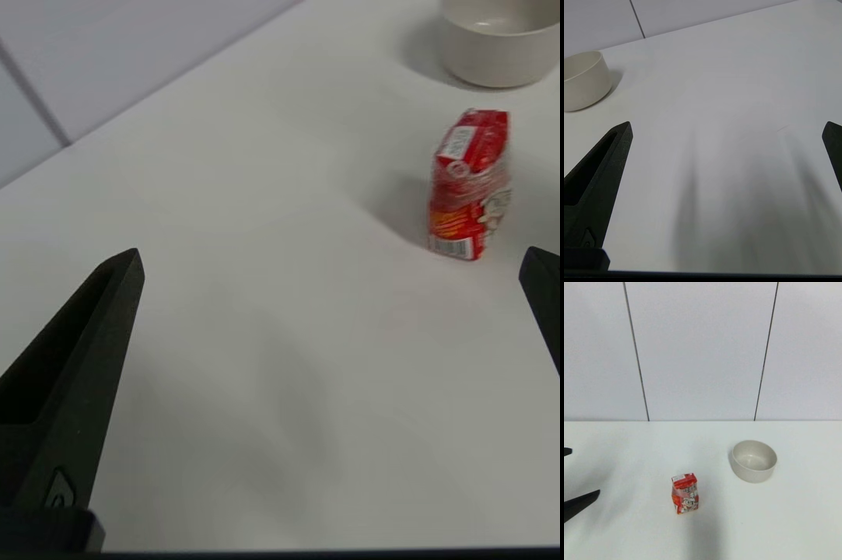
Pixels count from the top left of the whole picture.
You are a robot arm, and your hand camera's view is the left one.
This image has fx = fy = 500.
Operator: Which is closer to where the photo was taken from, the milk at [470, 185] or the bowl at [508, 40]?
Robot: The milk
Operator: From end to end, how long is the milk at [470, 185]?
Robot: 9cm
